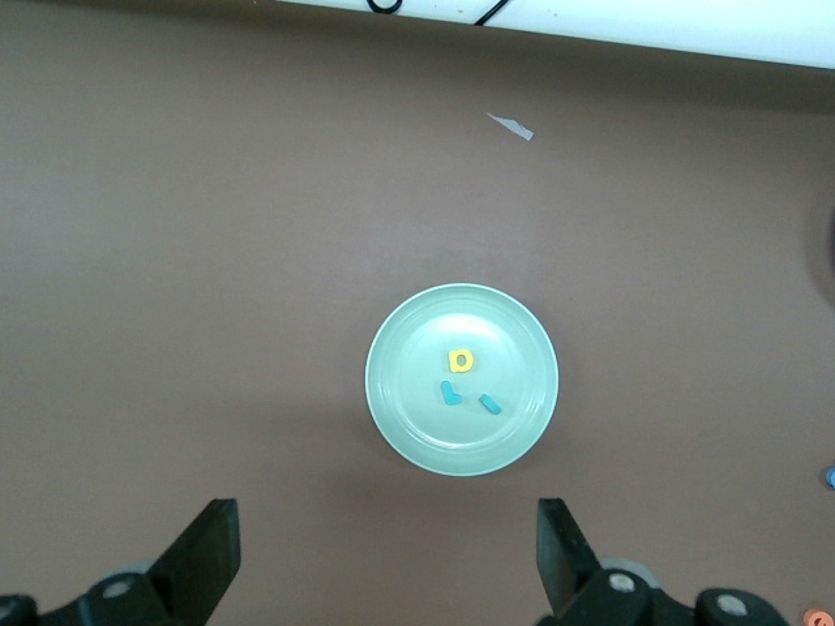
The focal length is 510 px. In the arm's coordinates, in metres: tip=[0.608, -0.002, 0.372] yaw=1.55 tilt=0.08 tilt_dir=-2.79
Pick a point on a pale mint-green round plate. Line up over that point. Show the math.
Pale mint-green round plate: pixel (448, 437)
Going straight down, the gripper lands at: (422, 372)
Gap right in the picture ≈ 0.026 m
Gap up in the picture ≈ -0.069 m
Picture right, in the arm's axes = (cos(yaw), sin(yaw)) = (cos(1.55), sin(1.55)) = (0.021, 1.000)
Picture up, in the arm's axes = (-sin(yaw), cos(yaw)) = (-1.000, 0.021)
Move = gap right × picture right + gap up × picture up = 0.026 × (0.021, 1.000) + (-0.069) × (-1.000, 0.021) = (0.070, 0.025) m
Target = tip + move = (0.608, -0.002) + (0.070, 0.025) = (0.678, 0.023) m
Length of the move = √(0.070² + 0.025²) = 0.074 m
Lined up to begin with (within 0.02 m)? 0.074 ≥ 0.02, so no
